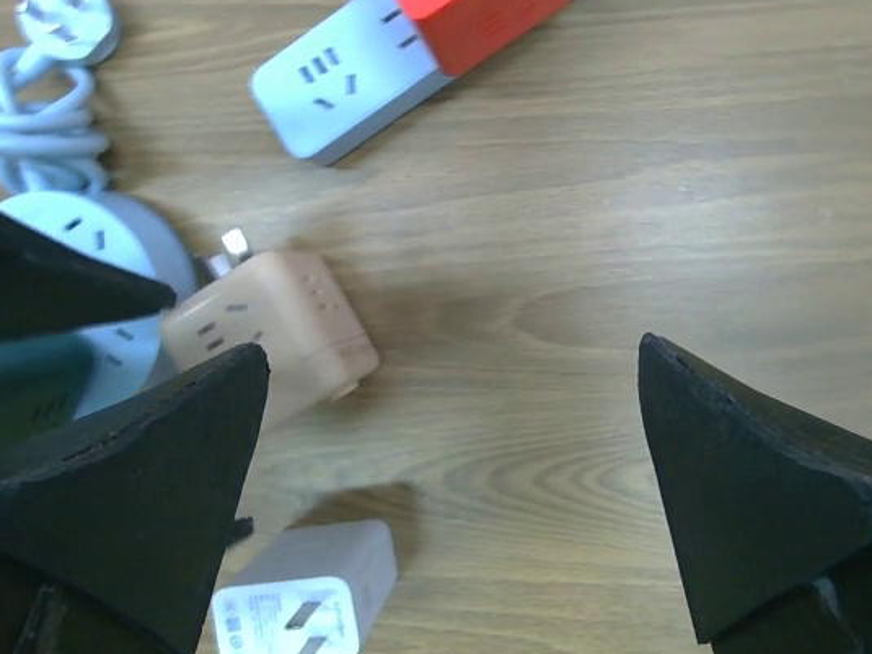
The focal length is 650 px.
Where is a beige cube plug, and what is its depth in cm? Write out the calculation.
Position in the image: (279, 300)
Edge pixels: (225, 273), (306, 407)
Span in pixels = sqrt((306 - 225)^2 + (407 - 273)^2) = 157 px
Real span: about 5.7 cm
Distance from the camera = focal length * real span / span in pixels = 650 * 5.7 / 157 = 23.6 cm
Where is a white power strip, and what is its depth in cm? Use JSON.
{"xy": [362, 69], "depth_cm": 25.7}
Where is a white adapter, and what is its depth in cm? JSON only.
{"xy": [308, 602], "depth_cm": 22.9}
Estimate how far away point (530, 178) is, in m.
0.276
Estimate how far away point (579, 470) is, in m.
0.273
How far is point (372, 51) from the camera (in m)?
0.257
